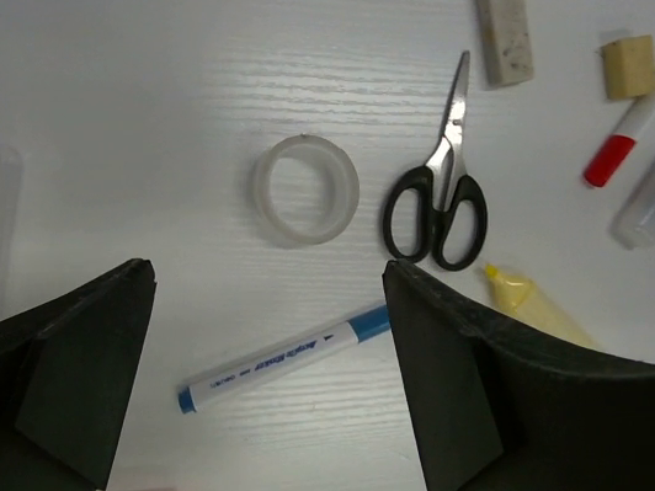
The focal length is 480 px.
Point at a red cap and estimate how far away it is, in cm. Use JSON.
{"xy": [610, 156], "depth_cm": 26.6}
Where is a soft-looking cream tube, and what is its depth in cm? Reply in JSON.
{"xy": [520, 300], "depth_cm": 25.4}
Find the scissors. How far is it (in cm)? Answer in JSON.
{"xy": [459, 190], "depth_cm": 25.1}
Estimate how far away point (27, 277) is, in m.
0.216
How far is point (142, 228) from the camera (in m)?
0.225
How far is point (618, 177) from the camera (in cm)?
27.5
